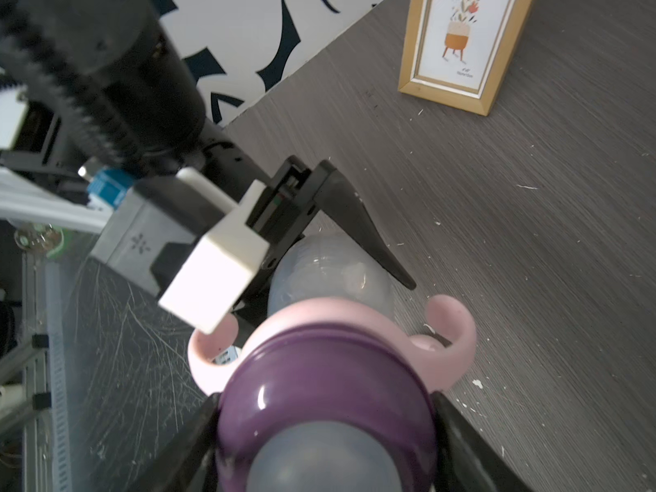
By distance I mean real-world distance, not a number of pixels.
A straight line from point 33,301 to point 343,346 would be 85.8 cm long.
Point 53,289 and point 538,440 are 92.9 cm apart.
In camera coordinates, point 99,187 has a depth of 9.5 cm.
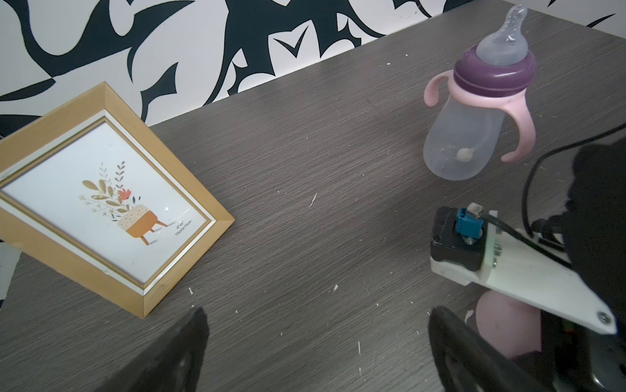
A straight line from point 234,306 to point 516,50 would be 36.8 cm long.
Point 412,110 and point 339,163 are 17.1 cm apart.
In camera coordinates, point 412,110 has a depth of 40.8 cm.
